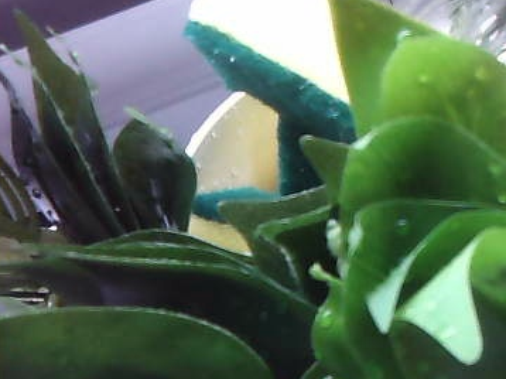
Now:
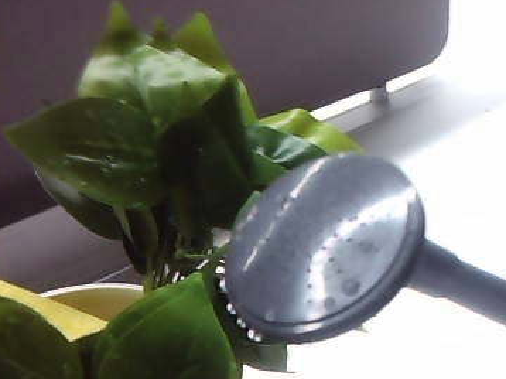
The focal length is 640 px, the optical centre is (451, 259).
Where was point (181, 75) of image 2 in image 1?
out of view
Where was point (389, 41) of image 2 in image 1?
out of view
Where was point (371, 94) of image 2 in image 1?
out of view
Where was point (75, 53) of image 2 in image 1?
out of view
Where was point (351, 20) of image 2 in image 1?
out of view
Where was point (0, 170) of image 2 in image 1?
out of view
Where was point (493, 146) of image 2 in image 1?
out of view
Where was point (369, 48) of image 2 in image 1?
out of view
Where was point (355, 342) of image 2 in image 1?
out of view
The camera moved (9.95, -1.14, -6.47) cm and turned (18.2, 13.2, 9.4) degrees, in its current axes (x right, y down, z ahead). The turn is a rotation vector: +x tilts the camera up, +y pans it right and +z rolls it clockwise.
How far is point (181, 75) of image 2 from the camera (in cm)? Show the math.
In image 1: out of view, so can't triangulate
Depth ≈ 28.5 cm
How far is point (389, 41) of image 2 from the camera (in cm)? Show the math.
In image 1: out of view, so can't triangulate
Depth ≈ 68.8 cm
